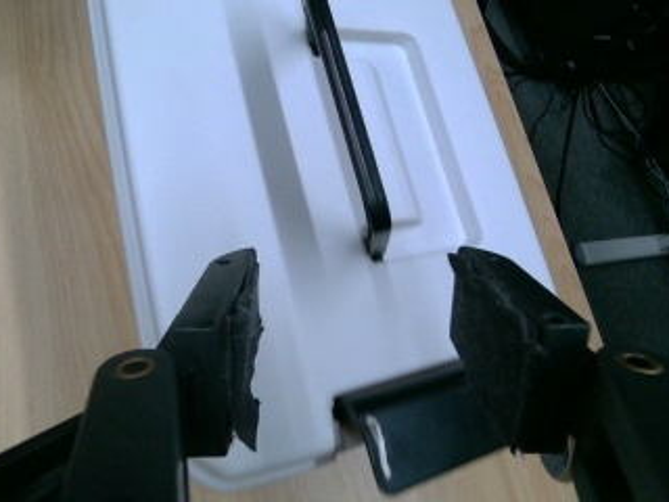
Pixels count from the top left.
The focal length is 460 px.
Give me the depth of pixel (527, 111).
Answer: 1455 mm
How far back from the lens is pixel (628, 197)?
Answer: 1529 mm
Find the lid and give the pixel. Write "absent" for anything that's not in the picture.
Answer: (220, 157)
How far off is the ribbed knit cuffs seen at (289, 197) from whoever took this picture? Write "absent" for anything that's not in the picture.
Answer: absent
